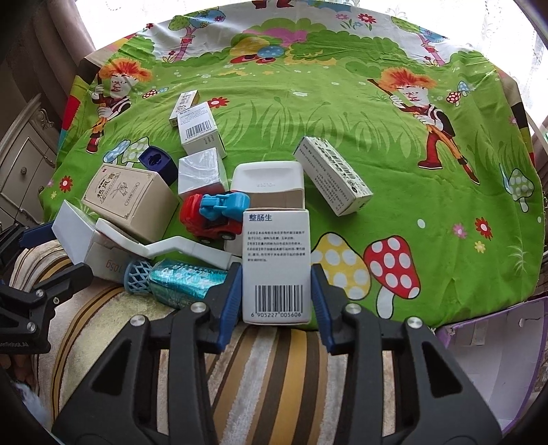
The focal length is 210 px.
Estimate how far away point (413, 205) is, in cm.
18.0
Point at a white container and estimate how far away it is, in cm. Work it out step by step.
Position in the image: (269, 185)
Edges: (230, 185), (303, 184)
Size in pixels = √((303 − 230)² + (185 − 184)²) = 73 px
Real size ≈ 6.1 cm
Depth = focal length × real size ÷ size in pixels = 210 × 6.1 ÷ 73 = 17.5 cm
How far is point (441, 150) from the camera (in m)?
0.21
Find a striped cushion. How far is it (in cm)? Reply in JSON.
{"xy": [274, 370], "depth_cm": 9.0}
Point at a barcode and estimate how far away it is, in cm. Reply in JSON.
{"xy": [279, 299], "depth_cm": 10.9}
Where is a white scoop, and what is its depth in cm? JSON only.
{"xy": [171, 248], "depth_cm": 14.7}
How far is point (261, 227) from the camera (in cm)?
12.1
